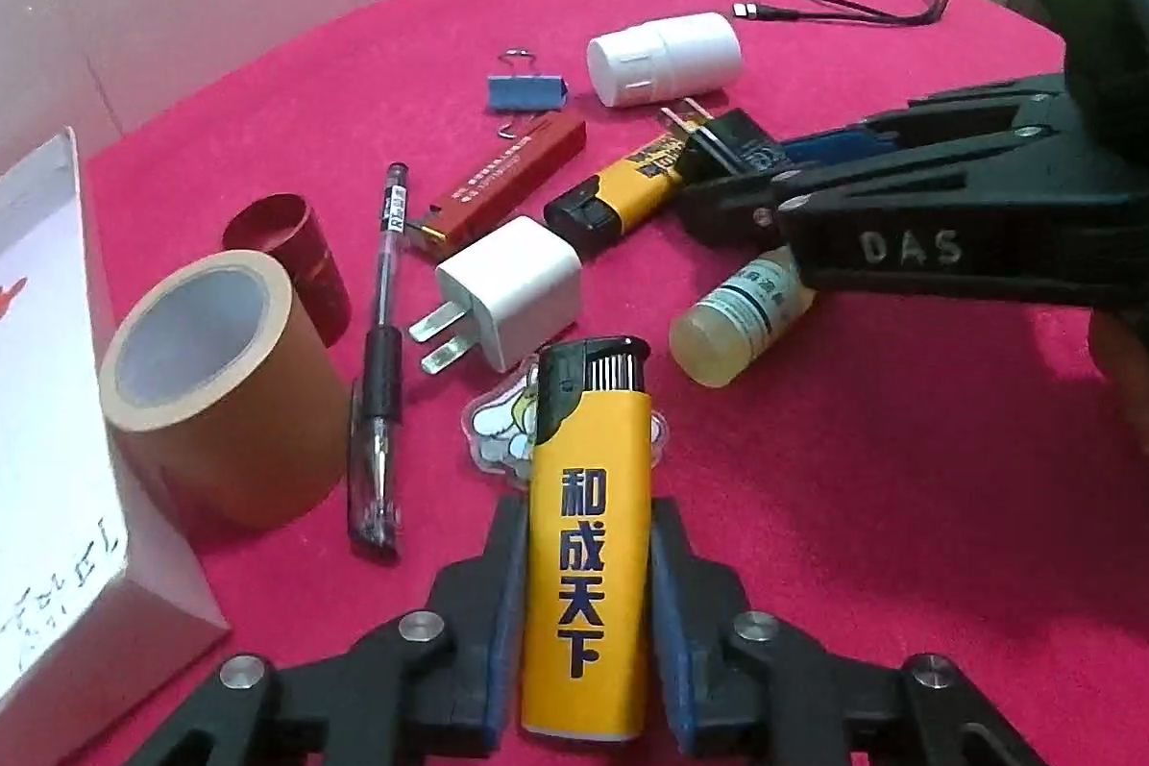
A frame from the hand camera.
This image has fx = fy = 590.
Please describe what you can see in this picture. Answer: A gripper holds a lighter above a pink-covered table scattered with a roll of tape, a pen, a white plug adapter, small bottles and other items, while another black gripper reaches in from the right.
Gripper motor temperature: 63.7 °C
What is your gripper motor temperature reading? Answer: 63.7 °C
Depth-wise, the white bottle @ (665, 57) or the yellow lighter @ (591, 420): which comes first? Answer: the yellow lighter
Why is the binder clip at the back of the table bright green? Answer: The binder clip is actually blue, not bright green.
Distance, the blue clip @ (528, 93) to the white charger @ (514, 295), in inches? A rough figure will do. Don't use digits. Answer: five inches
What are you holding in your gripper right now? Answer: A yellow and black lighter
